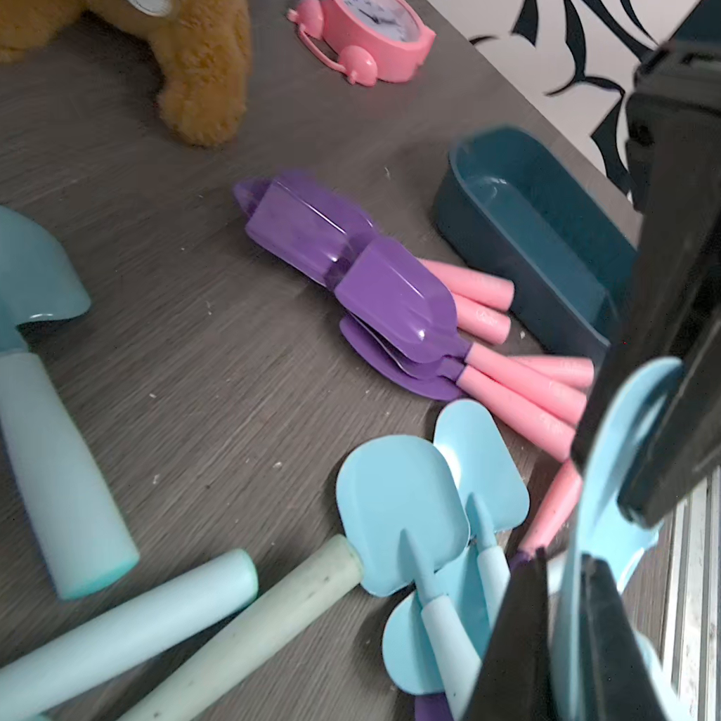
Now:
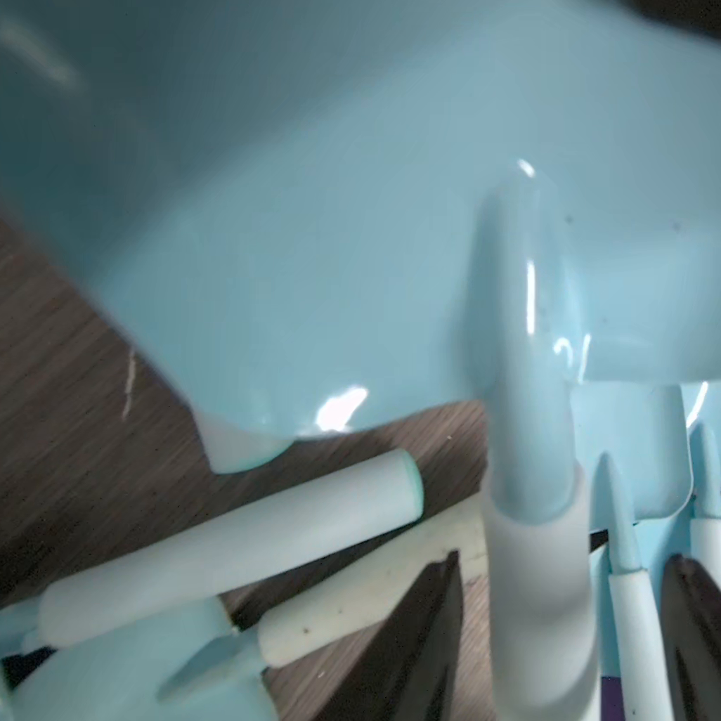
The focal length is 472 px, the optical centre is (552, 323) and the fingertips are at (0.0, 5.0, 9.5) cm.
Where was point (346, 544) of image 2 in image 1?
[196, 630]
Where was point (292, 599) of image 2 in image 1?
[139, 704]
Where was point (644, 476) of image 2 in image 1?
[438, 537]
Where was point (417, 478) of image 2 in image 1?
[253, 569]
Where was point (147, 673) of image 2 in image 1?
out of view
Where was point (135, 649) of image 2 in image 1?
out of view
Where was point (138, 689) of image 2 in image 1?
out of view
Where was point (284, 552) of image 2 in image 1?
[140, 640]
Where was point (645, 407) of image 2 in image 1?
[431, 490]
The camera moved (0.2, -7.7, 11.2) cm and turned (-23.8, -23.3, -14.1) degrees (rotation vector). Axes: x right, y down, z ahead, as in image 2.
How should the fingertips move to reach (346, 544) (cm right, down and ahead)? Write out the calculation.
Match in image 1: (196, 630)
Lens distortion: small
Corrected for the turn = (196, 630) rotated by (23.8, 23.3, 14.1) degrees = (435, 324)
Shift in y = 324 - 544 = -220 px
Pixels from centre = 324 - 323 = 1 px
Depth = (focal length * move down - pixels from centre * move ahead) / shift = (472 * (-7.7) - 1 * 11.2) / (-220) = (-3634.4 - 11.2) / (-220) = -3645.6 / (-220) = 16.6 cm
Right of the camera ≈ -7.3 cm
Down from the camera ≈ 7.3 cm
From the fingertips = (right, down, depth) - fingertips = (-7.3, 7.3, 16.6) - (0.0, 5.0, 9.5) = (-7.3, 2.3, 7.1) cm
Is that point where the fingertips would close? no
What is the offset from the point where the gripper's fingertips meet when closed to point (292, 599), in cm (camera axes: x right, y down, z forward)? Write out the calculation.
Match in image 1: (139, 704)
Lens distortion: small
Corrected for the turn = (139, 704) rotated by (23.8, 23.3, 14.1) degrees = (402, 356)
Shift in y = 356 - 599 = -243 px
Pixels from centre = 356 - 323 = 33 px
Depth = (focal length * move down - pixels from centre * move ahead) / shift = (472 * (-7.7) - 33 * 11.2) / (-243) = (-3634.4 - 369.6) / (-243) = -4004 / (-243) = 16.5 cm
Right of the camera ≈ -9.1 cm
Down from the camera ≈ 9.1 cm
From the fingertips = (right, down, depth) - fingertips = (-9.1, 9.1, 16.5) - (0.0, 5.0, 9.5) = (-9.1, 4.1, 7.0) cm
Is that point where the fingertips would close? no
